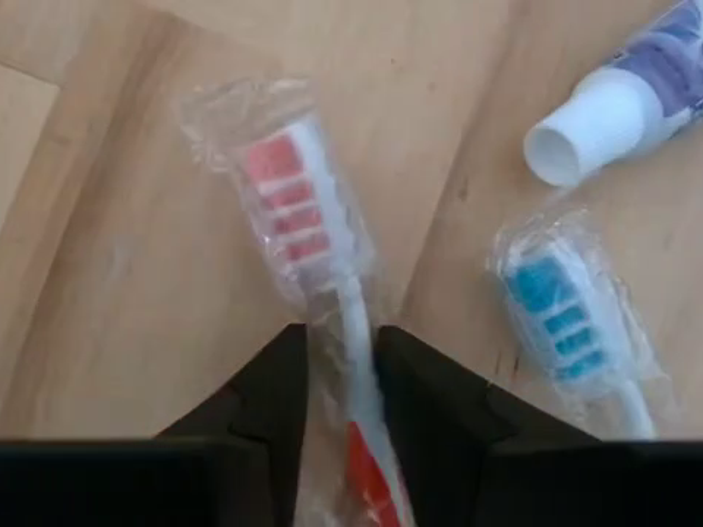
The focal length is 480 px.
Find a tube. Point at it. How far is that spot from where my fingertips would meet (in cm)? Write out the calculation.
Where the fingertips would meet: at (345, 351), depth ≈ 11.0 cm
Tube: at (689, 65), depth ≈ 10.1 cm
Forward = object depth - fingertip depth = 10.1 - 11.0 = -0.9 cm
Right of the fingertips ≈ 7.3 cm
Down from the fingertips ≈ -6.3 cm
Total distance = √(forward² + right² + down²) = √((-0.9)² + 7.3² + (-6.3)²) = 9.7 cm
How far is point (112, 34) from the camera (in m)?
0.106
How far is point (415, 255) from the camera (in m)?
0.111
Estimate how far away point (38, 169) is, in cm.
10.4
